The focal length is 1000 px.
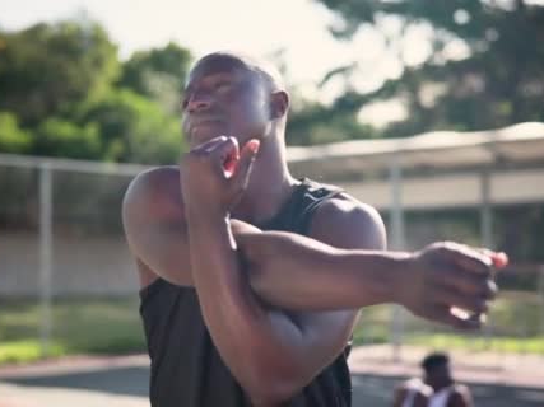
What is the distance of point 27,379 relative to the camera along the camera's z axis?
39.9 ft

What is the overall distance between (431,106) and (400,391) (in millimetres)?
17164

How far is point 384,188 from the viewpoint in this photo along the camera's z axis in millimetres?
14952

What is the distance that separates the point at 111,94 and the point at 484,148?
25.9 metres

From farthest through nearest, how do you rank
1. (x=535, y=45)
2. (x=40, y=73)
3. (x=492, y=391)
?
(x=40, y=73)
(x=535, y=45)
(x=492, y=391)

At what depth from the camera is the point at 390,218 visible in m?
14.6

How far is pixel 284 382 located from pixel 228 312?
0.12m

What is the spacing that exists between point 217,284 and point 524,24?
19343mm

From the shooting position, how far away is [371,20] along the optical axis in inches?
850

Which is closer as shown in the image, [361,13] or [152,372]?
[152,372]

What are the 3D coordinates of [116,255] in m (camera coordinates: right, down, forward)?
(-2.74, 0.91, 17.60)

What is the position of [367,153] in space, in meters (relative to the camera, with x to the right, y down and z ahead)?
(1.32, -0.70, 13.89)

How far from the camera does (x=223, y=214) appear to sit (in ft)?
4.35

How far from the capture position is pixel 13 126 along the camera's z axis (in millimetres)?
33202

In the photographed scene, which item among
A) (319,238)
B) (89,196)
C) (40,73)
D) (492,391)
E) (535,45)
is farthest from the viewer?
(40,73)

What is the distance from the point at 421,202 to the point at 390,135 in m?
8.99

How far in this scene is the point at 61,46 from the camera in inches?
1525

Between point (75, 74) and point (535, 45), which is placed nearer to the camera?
point (535, 45)

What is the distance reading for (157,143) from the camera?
32.5 m

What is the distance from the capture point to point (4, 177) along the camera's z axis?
14158 millimetres

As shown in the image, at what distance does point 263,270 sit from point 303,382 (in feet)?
0.53

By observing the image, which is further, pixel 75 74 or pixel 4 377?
pixel 75 74

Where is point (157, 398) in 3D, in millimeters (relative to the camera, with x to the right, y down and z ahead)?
(-203, 346, 1772)
